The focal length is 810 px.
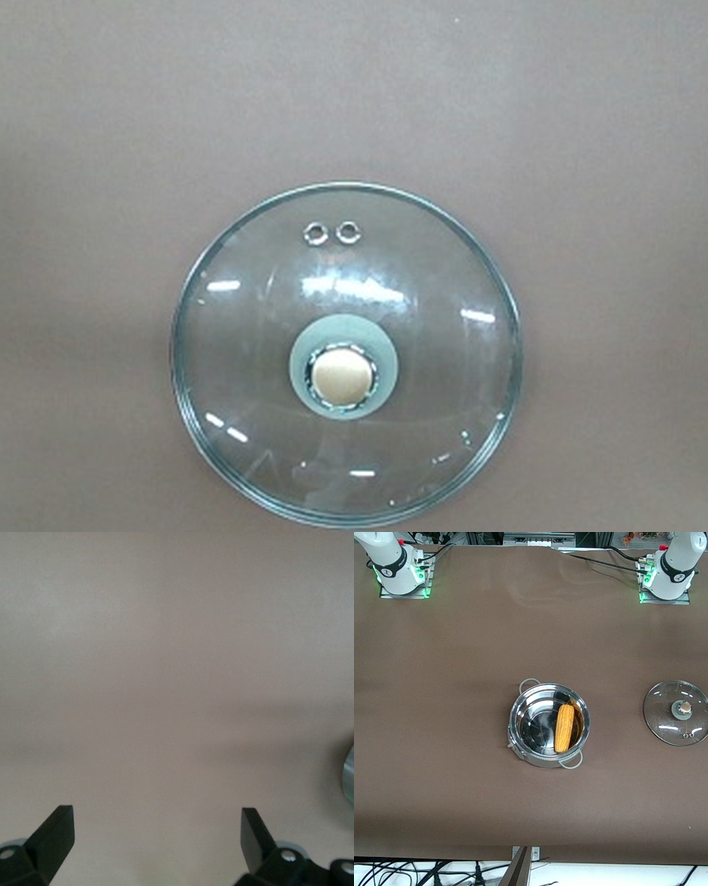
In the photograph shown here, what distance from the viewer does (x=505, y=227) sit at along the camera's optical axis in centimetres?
52.4

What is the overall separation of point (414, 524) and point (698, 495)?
0.630 feet

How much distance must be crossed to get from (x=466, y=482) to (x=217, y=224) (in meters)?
0.235

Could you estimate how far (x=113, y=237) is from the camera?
0.517 meters

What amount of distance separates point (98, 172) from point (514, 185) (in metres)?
0.264

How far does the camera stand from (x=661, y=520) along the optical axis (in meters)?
0.547

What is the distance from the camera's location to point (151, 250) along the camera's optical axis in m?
0.518

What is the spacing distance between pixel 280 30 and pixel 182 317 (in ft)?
0.628

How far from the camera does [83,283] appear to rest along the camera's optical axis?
520 mm

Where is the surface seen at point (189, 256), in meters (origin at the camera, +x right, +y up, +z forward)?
(-0.107, 0.006, 0.520)

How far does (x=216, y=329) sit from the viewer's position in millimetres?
525

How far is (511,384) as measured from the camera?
0.535 meters

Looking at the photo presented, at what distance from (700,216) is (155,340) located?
1.185 ft

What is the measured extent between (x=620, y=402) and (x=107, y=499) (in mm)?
350

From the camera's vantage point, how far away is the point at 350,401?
1.687 feet

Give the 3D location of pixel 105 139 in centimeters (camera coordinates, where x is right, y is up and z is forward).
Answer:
(-15.8, 8.0, 51.0)

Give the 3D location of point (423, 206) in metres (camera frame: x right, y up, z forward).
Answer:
(0.043, 0.037, 0.520)

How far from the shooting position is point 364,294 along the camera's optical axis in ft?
1.713
